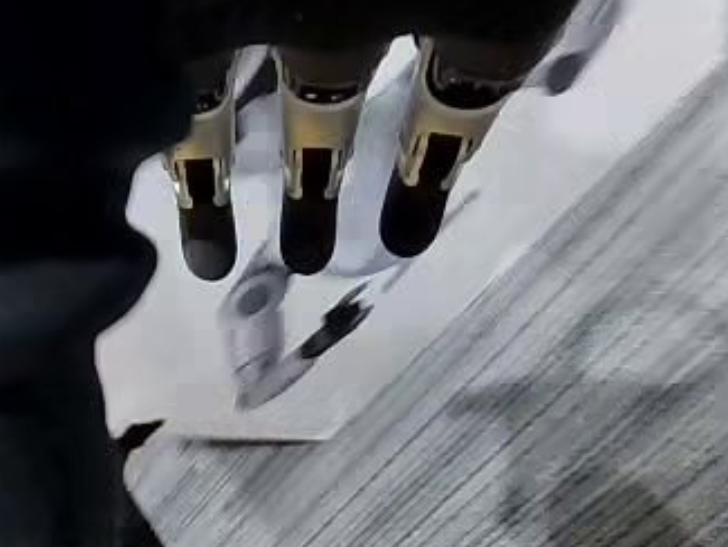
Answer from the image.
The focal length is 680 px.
In this image, which is closer: the spot at (341, 393) or the spot at (193, 346)? spot at (193, 346)
depth from camera for the spot at (196, 393)
Report lengths in meters. Just the number. 0.399
From the camera, how far is the spot at (487, 25)? Report lengths in meters. Just the number. 0.071
